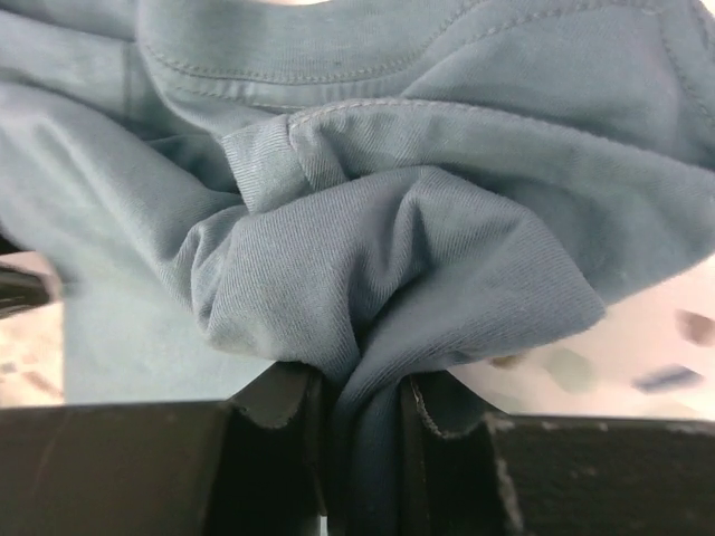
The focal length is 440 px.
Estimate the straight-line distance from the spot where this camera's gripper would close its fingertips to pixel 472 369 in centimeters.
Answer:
4.2

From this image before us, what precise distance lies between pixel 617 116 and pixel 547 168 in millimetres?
20

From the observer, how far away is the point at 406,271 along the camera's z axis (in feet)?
0.339

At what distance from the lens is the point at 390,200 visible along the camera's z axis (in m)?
0.102

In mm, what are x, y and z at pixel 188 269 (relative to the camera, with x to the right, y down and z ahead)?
(-51, -2, 126)

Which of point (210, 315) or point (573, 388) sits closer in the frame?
point (210, 315)

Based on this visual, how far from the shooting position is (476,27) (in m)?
0.102

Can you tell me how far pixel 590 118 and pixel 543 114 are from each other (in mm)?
11

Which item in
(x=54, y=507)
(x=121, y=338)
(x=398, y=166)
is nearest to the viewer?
(x=54, y=507)

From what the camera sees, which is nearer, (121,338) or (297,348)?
(297,348)

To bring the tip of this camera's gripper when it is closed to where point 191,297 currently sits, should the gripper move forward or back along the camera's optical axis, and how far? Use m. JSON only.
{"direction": "back", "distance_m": 0.024}

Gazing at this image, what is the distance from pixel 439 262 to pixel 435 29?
0.193ft

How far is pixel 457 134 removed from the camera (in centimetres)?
10.3

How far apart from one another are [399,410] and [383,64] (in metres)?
0.089

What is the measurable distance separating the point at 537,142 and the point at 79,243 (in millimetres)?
160

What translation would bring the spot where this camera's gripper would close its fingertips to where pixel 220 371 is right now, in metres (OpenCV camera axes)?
(-0.058, 0.021, 0.028)

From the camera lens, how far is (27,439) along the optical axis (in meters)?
0.033

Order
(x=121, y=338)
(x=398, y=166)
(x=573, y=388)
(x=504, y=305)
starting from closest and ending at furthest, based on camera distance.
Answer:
(x=504, y=305), (x=398, y=166), (x=573, y=388), (x=121, y=338)

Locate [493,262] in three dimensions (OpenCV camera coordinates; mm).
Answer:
(28, -3, 96)

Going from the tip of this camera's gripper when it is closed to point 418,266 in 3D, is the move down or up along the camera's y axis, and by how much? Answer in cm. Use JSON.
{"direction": "up", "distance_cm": 2.0}

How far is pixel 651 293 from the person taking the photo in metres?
0.122

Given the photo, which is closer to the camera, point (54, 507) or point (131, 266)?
point (54, 507)

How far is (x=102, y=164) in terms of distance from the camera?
13.0cm

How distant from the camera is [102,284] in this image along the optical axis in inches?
6.93

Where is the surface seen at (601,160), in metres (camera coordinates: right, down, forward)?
(0.054, -0.026, 0.100)

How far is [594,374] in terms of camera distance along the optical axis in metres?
0.139

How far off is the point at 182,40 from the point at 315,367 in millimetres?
99
